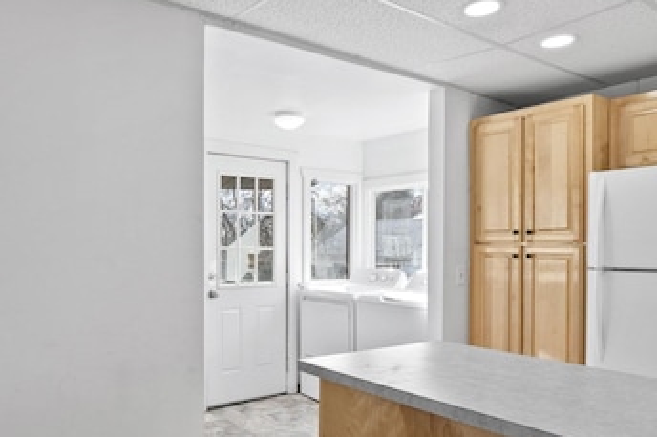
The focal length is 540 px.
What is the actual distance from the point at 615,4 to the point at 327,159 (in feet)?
9.43

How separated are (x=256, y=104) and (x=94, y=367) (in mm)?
2298

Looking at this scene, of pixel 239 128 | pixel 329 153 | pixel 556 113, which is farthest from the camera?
pixel 329 153

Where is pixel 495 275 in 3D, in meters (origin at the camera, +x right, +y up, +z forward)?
(1.03, -0.37, 3.55)

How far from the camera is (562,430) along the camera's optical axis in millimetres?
1111

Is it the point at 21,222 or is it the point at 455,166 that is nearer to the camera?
the point at 21,222

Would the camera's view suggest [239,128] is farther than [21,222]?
Yes

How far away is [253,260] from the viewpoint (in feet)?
14.9

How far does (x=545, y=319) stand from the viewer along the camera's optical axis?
3.27 meters

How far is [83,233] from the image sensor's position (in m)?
1.96

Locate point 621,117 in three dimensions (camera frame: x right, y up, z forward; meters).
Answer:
(1.59, 0.55, 3.27)

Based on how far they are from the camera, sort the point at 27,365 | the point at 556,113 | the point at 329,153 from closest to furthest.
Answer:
the point at 27,365 → the point at 556,113 → the point at 329,153

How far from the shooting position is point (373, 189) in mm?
5250

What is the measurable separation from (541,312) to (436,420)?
2172mm

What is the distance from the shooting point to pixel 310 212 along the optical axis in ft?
16.3

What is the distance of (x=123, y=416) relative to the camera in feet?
6.62

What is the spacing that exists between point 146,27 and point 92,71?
0.31 meters

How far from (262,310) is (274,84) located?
200cm

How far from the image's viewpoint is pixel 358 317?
4.17 metres

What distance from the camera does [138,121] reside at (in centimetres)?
214

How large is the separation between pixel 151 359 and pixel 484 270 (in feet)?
7.48

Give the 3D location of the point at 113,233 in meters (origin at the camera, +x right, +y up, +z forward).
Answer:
(-0.85, -0.06, 2.04)

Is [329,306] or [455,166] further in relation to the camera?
[329,306]
